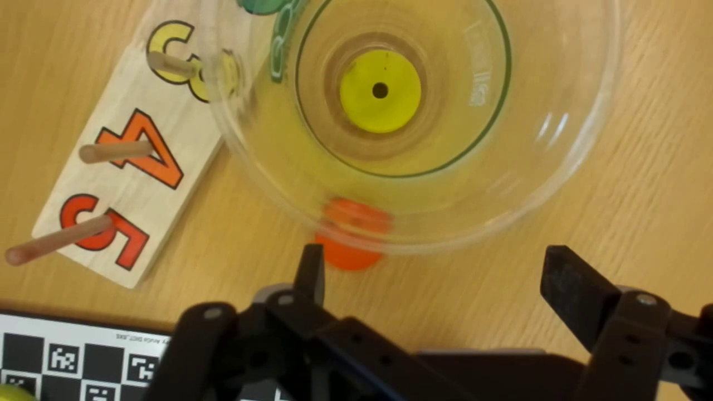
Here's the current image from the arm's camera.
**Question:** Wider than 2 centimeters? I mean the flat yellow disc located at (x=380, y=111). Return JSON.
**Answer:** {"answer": true}

